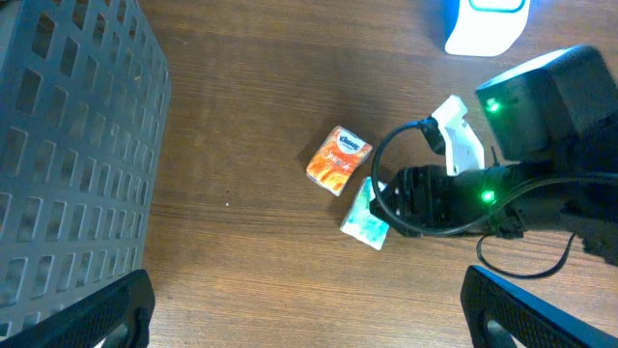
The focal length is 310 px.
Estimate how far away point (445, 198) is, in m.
0.285
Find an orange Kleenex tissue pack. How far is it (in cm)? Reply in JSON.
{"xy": [344, 151], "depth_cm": 39.9}
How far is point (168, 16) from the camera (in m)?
0.460
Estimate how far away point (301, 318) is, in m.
0.382
